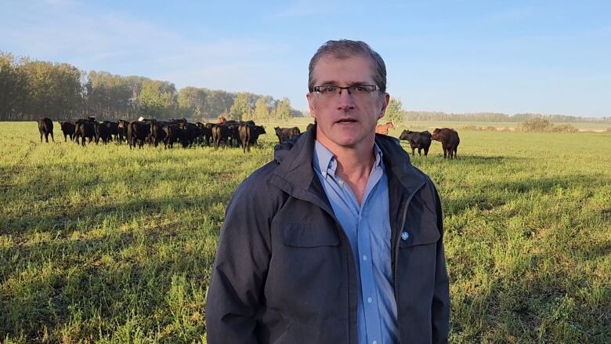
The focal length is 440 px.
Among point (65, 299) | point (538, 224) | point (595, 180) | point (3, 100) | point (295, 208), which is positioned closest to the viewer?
point (295, 208)

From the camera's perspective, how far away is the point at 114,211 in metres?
8.20

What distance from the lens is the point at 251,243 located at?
71.5 inches

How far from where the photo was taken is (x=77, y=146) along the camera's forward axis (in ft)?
68.8

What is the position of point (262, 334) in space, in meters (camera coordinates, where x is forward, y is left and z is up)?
(1.94, 0.19, -0.73)

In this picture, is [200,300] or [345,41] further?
[200,300]

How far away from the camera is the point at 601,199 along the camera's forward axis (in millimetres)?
10609

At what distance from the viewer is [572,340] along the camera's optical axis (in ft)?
13.3

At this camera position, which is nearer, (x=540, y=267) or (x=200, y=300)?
(x=200, y=300)

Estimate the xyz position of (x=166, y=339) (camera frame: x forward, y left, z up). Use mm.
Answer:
(3908, 1249, -1506)

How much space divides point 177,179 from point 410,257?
10727 mm

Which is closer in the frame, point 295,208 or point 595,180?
point 295,208

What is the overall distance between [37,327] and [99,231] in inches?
114

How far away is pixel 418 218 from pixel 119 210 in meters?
7.44

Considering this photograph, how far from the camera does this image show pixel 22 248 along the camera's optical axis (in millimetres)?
6055

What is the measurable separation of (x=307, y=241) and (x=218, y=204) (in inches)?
285

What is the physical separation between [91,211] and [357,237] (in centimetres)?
751

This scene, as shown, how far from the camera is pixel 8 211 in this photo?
26.3 ft

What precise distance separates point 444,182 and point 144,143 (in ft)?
56.5

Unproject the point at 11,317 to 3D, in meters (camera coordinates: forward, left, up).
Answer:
(4.08, 2.76, -1.37)

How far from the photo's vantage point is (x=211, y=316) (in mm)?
1836

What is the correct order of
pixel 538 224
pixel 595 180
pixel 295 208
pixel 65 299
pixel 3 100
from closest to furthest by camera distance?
1. pixel 295 208
2. pixel 65 299
3. pixel 538 224
4. pixel 595 180
5. pixel 3 100

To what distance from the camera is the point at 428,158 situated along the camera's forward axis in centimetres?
2022
